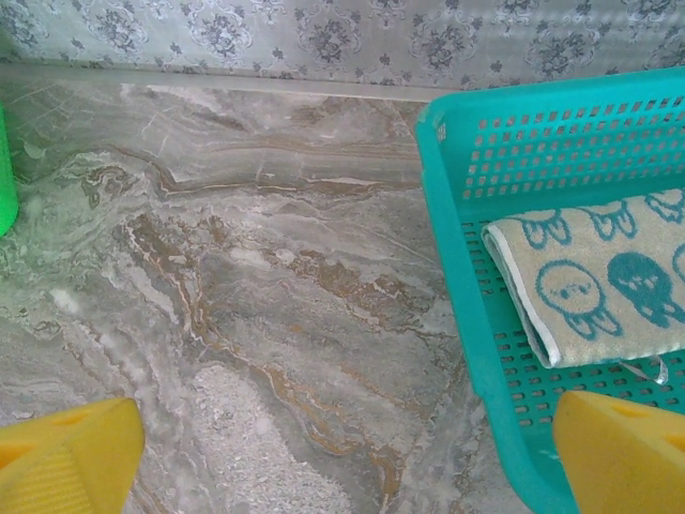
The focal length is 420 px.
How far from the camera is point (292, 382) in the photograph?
0.312 m

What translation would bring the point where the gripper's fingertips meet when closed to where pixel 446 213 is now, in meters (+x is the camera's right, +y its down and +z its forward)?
(0.060, -0.062, 0.156)

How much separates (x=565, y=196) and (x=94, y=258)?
0.416 meters

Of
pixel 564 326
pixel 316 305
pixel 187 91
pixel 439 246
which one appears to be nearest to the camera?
pixel 439 246

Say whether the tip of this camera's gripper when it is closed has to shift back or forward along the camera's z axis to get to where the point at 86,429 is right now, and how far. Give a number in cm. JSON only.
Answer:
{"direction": "back", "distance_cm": 1.7}

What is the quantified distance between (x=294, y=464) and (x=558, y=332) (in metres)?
0.200

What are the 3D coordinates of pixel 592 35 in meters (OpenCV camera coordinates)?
(0.235, -0.210, 0.391)

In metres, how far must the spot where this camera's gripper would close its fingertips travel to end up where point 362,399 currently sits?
0.223

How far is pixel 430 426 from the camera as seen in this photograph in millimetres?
295

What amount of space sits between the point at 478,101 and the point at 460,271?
13.2cm

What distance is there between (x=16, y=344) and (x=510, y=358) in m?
0.388

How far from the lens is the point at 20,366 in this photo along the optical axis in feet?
1.059

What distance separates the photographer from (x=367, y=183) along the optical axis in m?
0.389

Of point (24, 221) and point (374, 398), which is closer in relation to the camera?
point (374, 398)

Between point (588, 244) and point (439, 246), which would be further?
point (588, 244)

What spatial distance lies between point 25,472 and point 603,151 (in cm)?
39.3

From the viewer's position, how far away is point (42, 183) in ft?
1.316

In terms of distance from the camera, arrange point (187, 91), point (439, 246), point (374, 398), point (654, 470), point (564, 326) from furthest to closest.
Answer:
point (187, 91)
point (374, 398)
point (564, 326)
point (439, 246)
point (654, 470)

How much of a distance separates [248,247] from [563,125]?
0.879ft

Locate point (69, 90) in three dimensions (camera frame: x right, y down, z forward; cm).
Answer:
(-30.4, -18.5, 45.7)

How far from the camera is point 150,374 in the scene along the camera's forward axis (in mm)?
318

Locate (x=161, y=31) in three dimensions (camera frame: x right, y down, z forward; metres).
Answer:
(-0.194, -0.240, 0.440)

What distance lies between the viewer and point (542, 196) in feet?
1.190

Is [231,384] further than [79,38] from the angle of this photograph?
No

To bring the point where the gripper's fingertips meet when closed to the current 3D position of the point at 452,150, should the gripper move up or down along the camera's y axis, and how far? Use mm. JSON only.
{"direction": "up", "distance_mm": 115}

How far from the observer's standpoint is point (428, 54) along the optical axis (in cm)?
42.8

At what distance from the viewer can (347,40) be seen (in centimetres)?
42.5
